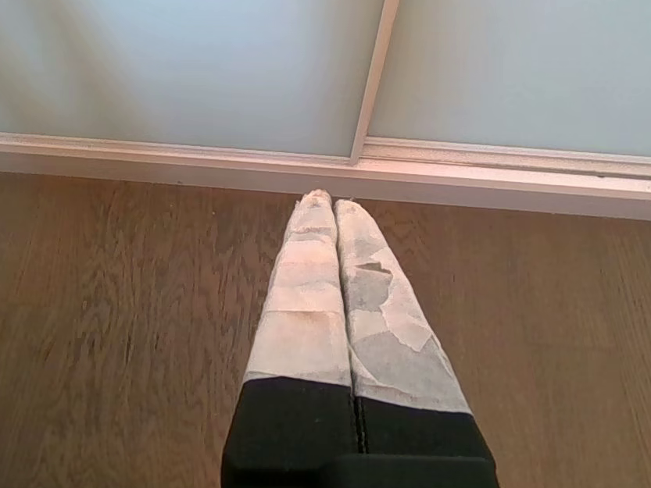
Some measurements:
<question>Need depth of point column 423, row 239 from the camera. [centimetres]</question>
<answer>80.4</answer>
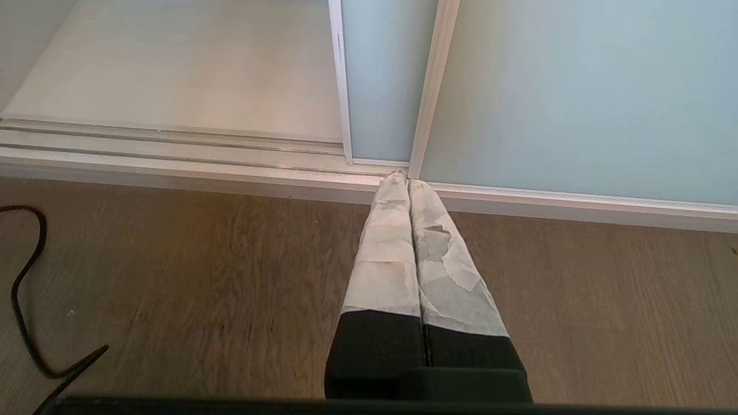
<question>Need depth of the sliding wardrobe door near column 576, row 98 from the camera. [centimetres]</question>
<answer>49.1</answer>
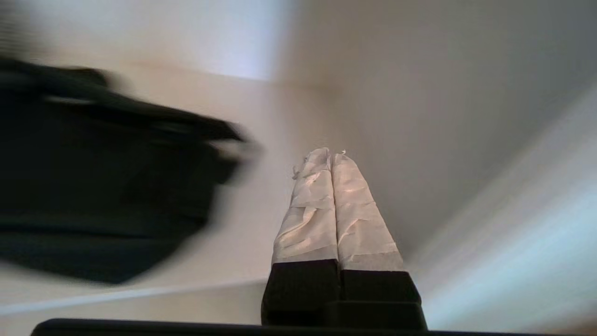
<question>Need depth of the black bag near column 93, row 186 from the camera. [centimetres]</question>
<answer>30.1</answer>
